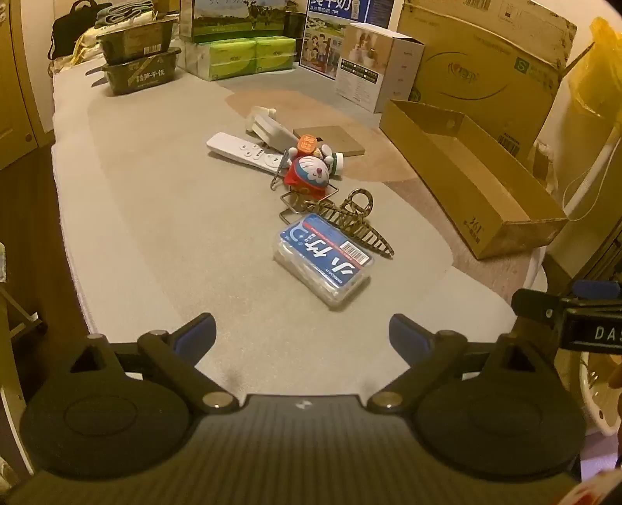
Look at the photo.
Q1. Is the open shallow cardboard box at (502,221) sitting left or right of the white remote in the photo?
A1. Right

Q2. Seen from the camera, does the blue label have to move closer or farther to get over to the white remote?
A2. Farther

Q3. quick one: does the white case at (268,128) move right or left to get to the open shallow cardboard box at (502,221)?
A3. Right

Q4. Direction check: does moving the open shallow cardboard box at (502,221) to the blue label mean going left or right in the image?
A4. Left

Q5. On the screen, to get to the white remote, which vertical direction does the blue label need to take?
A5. Up

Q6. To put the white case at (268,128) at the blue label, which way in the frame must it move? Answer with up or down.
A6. Down

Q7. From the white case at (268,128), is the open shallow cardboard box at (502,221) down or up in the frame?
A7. Down

